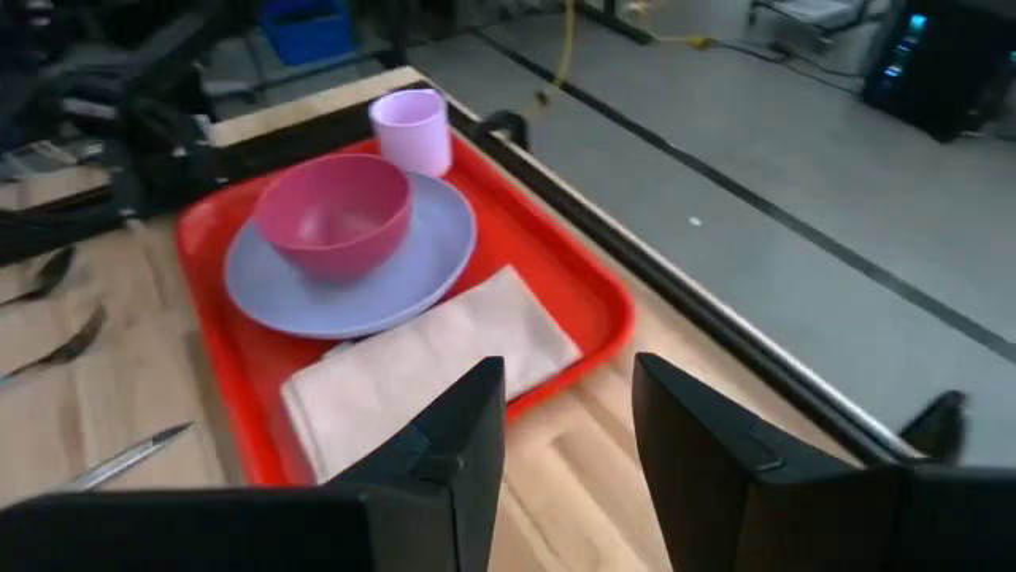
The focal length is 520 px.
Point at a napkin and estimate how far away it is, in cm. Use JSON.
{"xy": [354, 398], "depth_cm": 42.5}
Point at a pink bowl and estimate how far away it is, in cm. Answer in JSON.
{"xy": [334, 208], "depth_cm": 54.7}
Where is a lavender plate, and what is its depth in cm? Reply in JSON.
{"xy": [308, 309], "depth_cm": 49.4}
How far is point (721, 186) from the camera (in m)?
2.134
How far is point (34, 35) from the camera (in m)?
0.457
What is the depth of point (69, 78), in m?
0.436
